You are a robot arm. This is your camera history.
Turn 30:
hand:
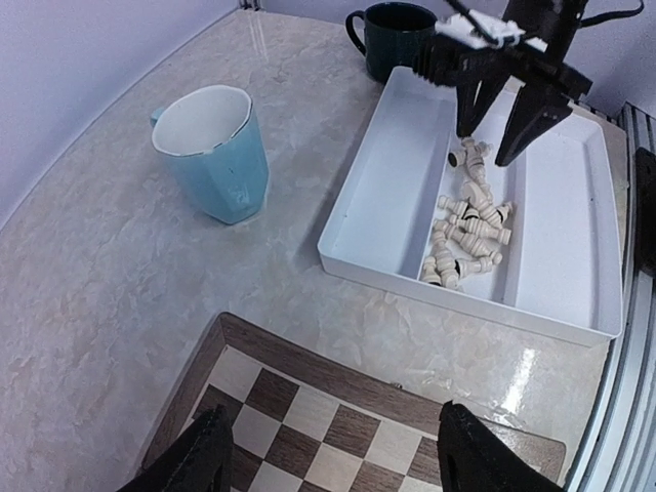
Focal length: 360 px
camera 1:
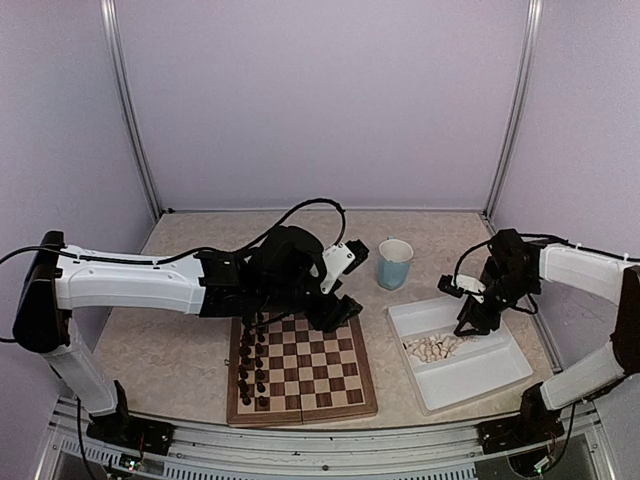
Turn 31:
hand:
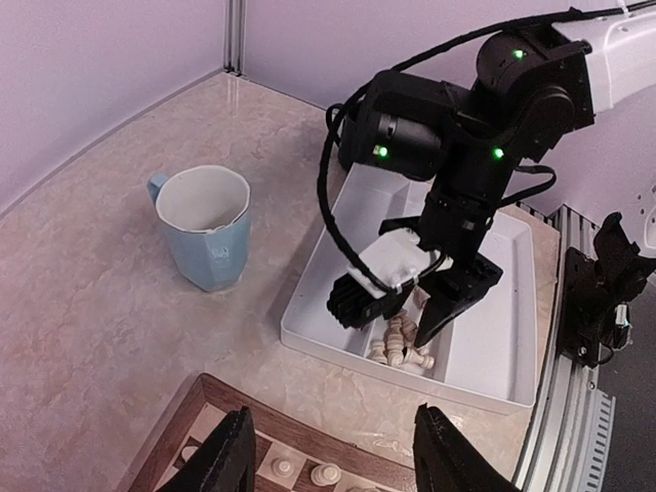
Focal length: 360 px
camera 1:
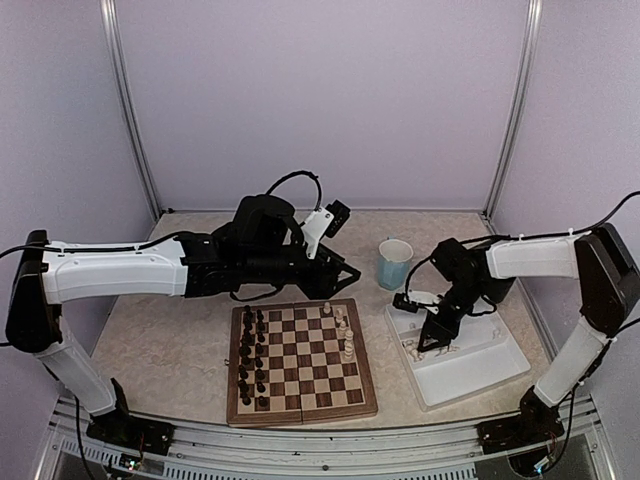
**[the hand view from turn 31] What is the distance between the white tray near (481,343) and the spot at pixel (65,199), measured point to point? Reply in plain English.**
About 564 mm, straight-line.

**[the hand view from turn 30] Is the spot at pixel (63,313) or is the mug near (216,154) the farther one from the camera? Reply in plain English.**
The spot at pixel (63,313).

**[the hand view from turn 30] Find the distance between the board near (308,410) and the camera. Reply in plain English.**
About 232 mm.

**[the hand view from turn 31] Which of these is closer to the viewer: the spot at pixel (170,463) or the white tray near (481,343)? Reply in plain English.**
Should be the spot at pixel (170,463).

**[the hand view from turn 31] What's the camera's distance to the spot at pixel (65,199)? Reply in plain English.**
Roughly 405 mm from the viewpoint.

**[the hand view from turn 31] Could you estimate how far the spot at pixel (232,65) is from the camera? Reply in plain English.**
It's roughly 715 mm from the lens.

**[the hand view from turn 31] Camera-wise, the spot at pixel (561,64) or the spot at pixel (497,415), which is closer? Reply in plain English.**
The spot at pixel (561,64) is closer to the camera.

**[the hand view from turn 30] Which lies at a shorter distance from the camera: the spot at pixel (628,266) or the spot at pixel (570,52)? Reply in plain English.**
Looks like the spot at pixel (628,266).

